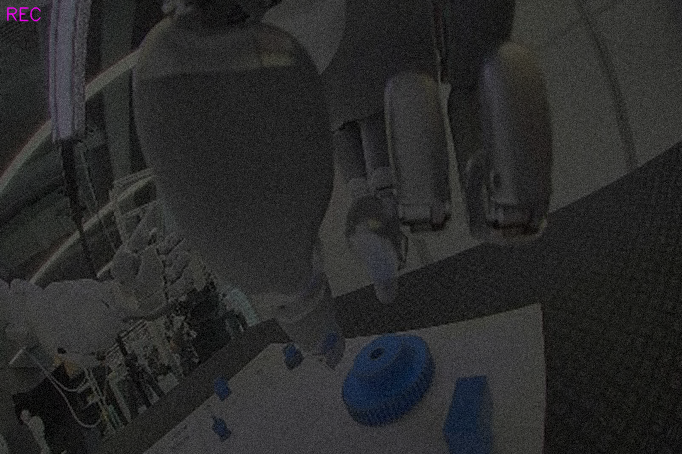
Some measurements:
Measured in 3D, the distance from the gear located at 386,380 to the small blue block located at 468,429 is 6.3cm.
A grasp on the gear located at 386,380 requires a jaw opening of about 5.6cm.
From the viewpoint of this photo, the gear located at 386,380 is 11.6cm away.
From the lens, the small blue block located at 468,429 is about 5.5cm away.
